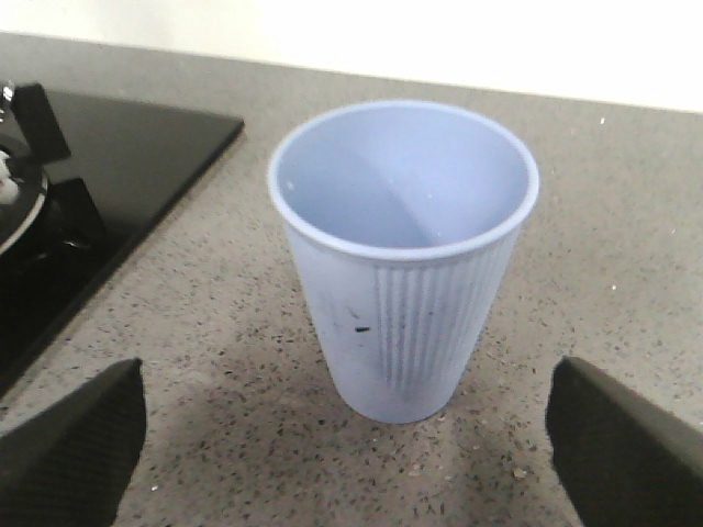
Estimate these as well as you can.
I want to know how far point column 402, row 277 is from the camera. Report lengths in m. 0.141 m
From the camera, how far is point column 491, row 438? Report lengths in m. 0.216 m
what is distance of point column 130, row 254 to the camera
Report lengths in m. 0.303 m
Pick the farther one: point column 221, row 29 or point column 229, row 295. point column 221, row 29
distance camera point column 414, row 92
Report lengths in m. 0.432 m
In this picture, how far from the camera is point column 96, row 294? Report lengths in m. 0.284 m
